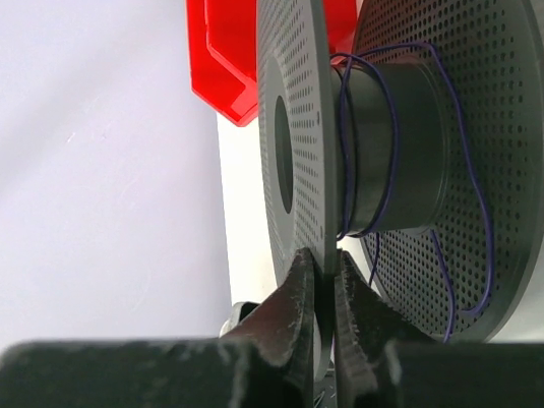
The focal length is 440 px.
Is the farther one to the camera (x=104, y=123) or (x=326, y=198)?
(x=104, y=123)

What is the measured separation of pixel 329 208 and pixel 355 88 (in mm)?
101

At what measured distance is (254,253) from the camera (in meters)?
0.60

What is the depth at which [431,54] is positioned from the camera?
19.9 centimetres

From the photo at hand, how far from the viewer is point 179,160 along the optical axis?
817 mm

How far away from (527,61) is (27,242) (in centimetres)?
76.5

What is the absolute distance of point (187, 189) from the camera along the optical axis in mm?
816

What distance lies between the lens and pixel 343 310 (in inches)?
3.52

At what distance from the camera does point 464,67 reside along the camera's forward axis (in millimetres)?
178

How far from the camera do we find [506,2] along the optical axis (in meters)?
0.16

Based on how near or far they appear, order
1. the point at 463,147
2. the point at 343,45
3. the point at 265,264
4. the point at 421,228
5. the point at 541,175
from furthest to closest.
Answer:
1. the point at 265,264
2. the point at 343,45
3. the point at 421,228
4. the point at 463,147
5. the point at 541,175

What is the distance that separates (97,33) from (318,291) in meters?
0.83

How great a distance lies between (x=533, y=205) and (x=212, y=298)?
705 mm

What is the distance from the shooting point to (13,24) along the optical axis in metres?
0.77

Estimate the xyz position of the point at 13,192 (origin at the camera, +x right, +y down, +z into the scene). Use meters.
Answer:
(-0.401, -0.018, 0.743)

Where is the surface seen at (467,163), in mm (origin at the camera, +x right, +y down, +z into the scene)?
(82, -17, 176)

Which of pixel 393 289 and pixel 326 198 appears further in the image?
pixel 393 289
